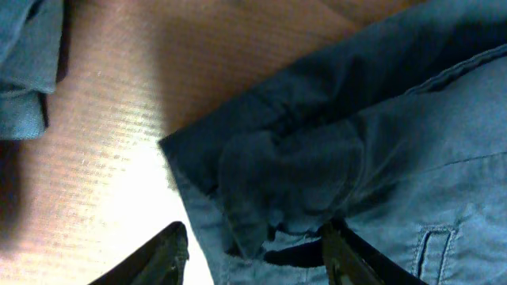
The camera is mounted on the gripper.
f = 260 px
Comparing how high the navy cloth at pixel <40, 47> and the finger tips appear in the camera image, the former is higher.
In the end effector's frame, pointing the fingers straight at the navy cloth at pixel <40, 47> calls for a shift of 0.068 m left and 0.064 m up.
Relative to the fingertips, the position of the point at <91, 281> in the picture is lower.
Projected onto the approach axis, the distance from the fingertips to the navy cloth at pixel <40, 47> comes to 0.016 m.
